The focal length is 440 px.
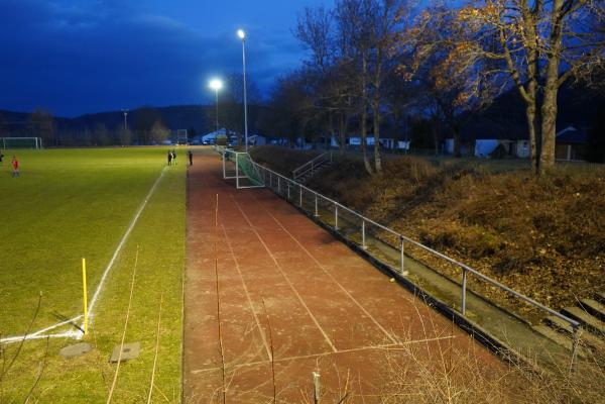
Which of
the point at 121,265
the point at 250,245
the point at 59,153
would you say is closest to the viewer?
the point at 121,265

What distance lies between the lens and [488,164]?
20.2 m

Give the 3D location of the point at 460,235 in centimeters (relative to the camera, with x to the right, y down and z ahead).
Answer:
(485, 104, 1348)

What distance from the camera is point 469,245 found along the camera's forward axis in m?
12.9

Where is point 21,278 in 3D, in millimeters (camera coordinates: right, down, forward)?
(-7268, 1970, 11359)

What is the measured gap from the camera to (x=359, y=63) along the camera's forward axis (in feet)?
78.9

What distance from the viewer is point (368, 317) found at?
29.9 feet

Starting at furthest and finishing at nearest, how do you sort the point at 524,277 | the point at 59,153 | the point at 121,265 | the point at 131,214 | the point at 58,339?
the point at 59,153 > the point at 131,214 > the point at 121,265 > the point at 524,277 > the point at 58,339

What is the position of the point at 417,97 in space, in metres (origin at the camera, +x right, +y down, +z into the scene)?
(9.34, -8.44, 35.50)

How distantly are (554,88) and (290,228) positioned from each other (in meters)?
10.4

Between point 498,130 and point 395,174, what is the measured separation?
27.1 meters

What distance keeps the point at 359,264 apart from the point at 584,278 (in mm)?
5643

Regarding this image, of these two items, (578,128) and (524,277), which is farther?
(578,128)

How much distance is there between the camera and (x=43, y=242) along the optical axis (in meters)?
14.9

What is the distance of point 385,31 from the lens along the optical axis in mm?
22516

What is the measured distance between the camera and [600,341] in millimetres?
6242

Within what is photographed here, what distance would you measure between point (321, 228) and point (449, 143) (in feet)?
146

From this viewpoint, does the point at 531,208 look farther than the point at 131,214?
No

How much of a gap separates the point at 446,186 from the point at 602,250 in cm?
818

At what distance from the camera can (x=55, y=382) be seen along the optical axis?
260 inches

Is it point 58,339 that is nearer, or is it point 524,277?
point 58,339

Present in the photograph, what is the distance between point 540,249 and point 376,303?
4.59 m

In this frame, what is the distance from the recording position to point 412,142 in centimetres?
5878
